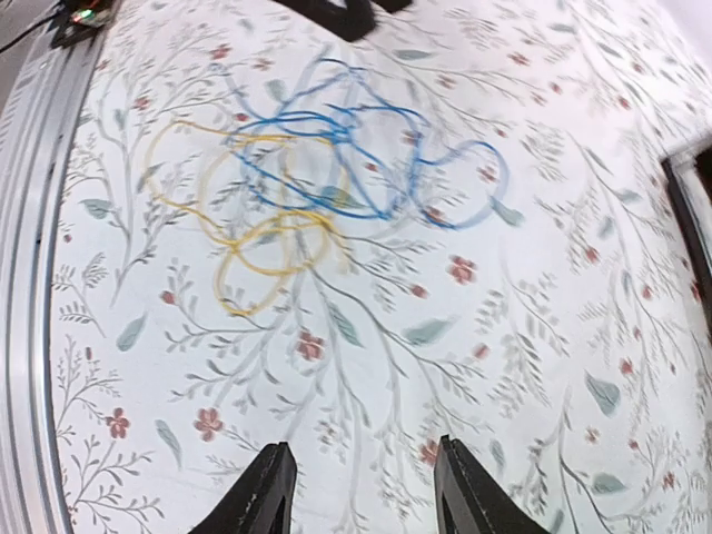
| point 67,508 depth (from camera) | 16.4 cm |
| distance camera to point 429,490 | 17.7 cm |
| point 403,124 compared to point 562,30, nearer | Point 403,124 |
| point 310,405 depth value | 19.2 cm |
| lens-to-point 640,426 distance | 18.3 cm |
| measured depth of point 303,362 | 19.8 cm |
